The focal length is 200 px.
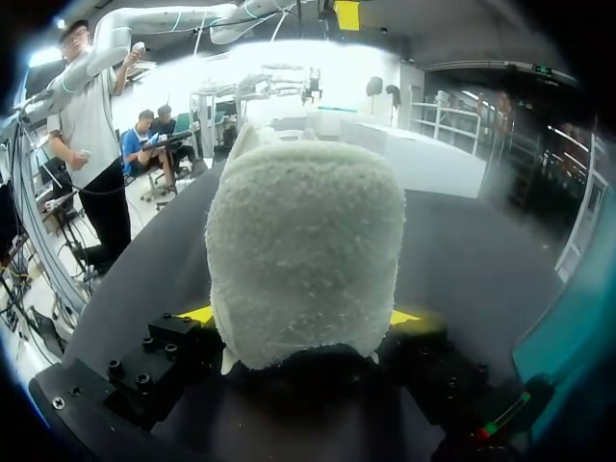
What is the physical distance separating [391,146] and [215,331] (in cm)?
34.9

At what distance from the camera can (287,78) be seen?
72.33 inches

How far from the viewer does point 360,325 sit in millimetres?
63

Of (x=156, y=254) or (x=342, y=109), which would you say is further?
(x=342, y=109)

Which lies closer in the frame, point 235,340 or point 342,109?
point 235,340

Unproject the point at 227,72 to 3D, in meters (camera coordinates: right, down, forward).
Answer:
(-0.688, -1.479, 1.362)

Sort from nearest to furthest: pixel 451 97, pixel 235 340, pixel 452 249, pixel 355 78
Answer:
pixel 235 340 → pixel 452 249 → pixel 451 97 → pixel 355 78

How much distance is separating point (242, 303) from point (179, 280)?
0.133m

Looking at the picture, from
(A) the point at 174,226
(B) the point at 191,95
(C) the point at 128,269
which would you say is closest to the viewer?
(C) the point at 128,269

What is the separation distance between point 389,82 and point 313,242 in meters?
5.069

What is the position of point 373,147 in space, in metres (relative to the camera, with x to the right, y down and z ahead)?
(0.139, -0.163, 0.352)

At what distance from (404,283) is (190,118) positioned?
2359 millimetres

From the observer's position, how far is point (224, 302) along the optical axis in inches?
2.47

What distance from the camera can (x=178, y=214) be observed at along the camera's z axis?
256 mm

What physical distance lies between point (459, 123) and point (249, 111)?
4162mm

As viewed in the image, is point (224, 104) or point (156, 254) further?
point (224, 104)

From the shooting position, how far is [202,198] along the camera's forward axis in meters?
0.298

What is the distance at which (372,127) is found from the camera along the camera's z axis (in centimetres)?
35.6

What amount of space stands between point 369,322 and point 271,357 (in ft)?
0.119

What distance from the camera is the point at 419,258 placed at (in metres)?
0.186

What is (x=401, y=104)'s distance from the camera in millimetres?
3559

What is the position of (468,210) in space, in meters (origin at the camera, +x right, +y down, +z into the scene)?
(0.324, -0.042, 0.296)

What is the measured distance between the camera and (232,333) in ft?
0.207
